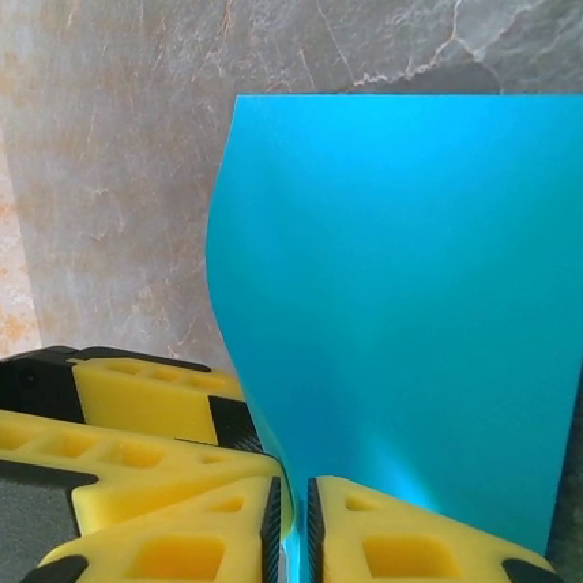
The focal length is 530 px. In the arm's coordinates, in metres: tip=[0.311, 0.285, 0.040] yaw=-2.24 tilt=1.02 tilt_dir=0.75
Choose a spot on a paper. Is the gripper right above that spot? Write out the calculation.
Paper: pixel (425, 277)
Spot straight below the gripper: (355, 475)
Offset right in the picture ≈ 0.009 m
Offset up in the picture ≈ 0.040 m
Picture right, in the arm's axes = (cos(yaw), sin(yaw)) = (cos(-2.24), sin(-2.24)) = (-0.620, -0.784)
Picture up, in the arm's axes = (-sin(yaw), cos(yaw)) = (0.784, -0.620)
Move = offset right · picture right + offset up · picture up = 0.009 · (-0.620, -0.784) + 0.040 · (0.784, -0.620) = (0.026, -0.032) m
New position = tip + move = (0.311, 0.285) + (0.026, -0.032) = (0.337, 0.253) m
Length of the move = √(0.026² + (-0.032)²) = 0.041 m
Lined up (within 0.02 m)? 0.041 ≥ 0.02, so no
